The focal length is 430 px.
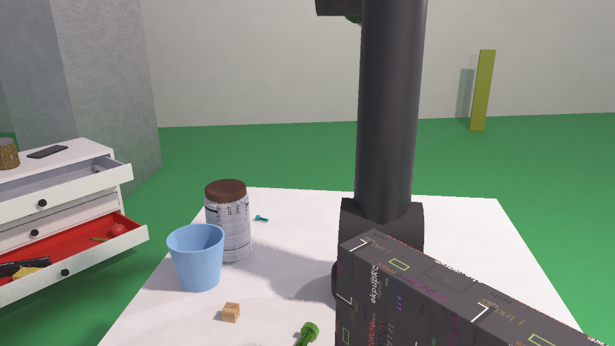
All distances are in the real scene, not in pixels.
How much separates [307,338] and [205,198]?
0.283 metres

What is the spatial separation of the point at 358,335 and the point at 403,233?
17.7 centimetres

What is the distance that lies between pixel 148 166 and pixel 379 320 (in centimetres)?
263.2

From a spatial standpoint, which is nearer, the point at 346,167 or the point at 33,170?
the point at 33,170

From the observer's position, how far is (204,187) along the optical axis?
8.784 ft

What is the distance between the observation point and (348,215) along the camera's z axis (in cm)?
58.3

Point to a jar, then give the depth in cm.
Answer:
(230, 216), 68.8 cm

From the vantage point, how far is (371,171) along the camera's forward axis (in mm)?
558

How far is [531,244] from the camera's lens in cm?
204.8

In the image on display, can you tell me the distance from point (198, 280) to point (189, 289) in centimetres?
2.5

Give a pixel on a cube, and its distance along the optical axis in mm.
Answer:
(230, 312), 585 mm

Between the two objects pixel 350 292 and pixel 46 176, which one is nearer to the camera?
pixel 350 292

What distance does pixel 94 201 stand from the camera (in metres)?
1.882

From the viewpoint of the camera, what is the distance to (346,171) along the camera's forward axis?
291.2 centimetres

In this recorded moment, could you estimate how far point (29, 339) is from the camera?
58.68 inches

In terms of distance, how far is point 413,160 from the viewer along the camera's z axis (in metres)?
0.572

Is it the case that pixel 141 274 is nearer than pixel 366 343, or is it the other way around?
pixel 366 343

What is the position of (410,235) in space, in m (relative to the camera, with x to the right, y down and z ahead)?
(0.134, 0.082, 0.564)

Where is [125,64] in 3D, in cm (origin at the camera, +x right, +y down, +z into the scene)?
(-103.7, -61.9, 245.9)

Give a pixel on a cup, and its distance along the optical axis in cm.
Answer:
(198,263), 62.4 cm
